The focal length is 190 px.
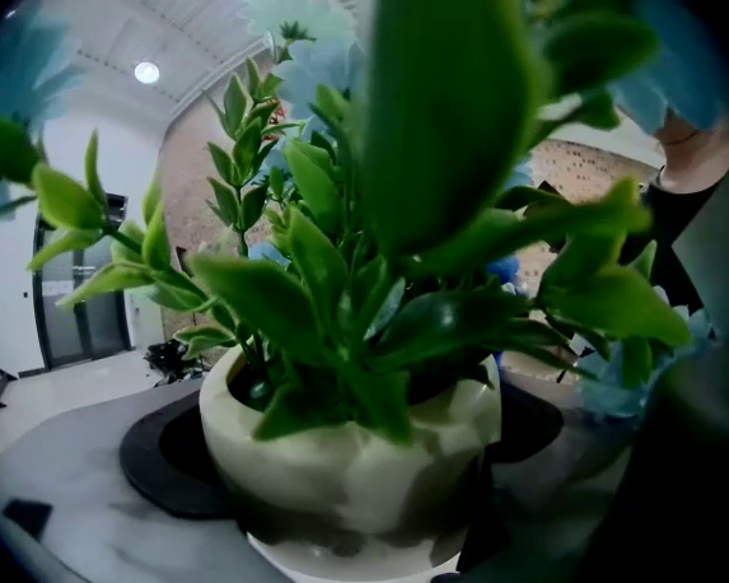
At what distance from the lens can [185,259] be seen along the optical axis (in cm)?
184.6

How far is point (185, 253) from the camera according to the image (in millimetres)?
1873

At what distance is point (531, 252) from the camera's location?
125.2cm

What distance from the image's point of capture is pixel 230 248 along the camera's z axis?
1.93 metres

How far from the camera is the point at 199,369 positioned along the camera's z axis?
2055 millimetres

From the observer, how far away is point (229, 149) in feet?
6.12

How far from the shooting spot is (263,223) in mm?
1805
